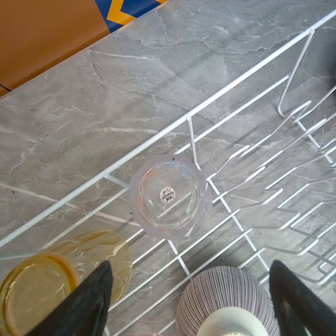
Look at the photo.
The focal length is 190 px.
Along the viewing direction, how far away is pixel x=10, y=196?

Somewhere near 12.1 inches.

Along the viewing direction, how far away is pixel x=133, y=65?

Somewhere near 12.5 inches.

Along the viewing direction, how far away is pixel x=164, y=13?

Somewhere near 13.0 inches.

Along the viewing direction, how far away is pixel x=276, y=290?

Somewhere near 3.3 inches.

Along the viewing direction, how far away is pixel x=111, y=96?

Somewhere near 12.3 inches.

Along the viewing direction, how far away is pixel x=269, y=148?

Somewhere near 10.1 inches.

